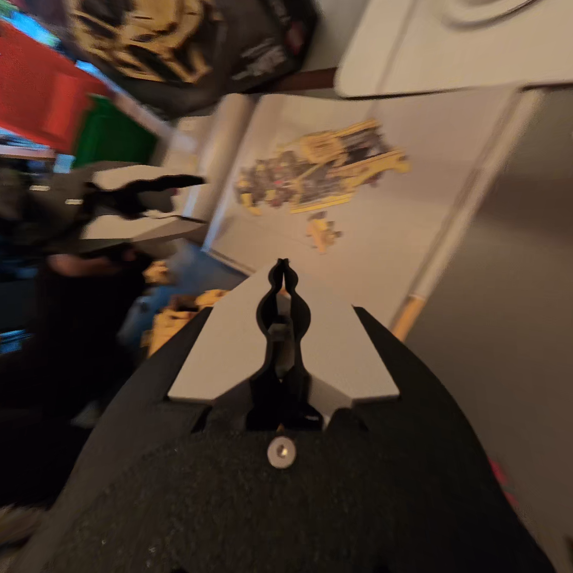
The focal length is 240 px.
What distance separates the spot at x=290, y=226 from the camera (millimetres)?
245

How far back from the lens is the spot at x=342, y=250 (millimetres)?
209

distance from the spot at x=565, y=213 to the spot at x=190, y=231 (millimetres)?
261

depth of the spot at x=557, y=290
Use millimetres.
129

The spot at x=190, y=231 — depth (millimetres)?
228

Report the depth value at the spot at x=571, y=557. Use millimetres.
113

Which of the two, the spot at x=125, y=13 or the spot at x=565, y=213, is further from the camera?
spot at x=125, y=13

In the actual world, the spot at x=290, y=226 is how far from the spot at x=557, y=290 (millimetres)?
194

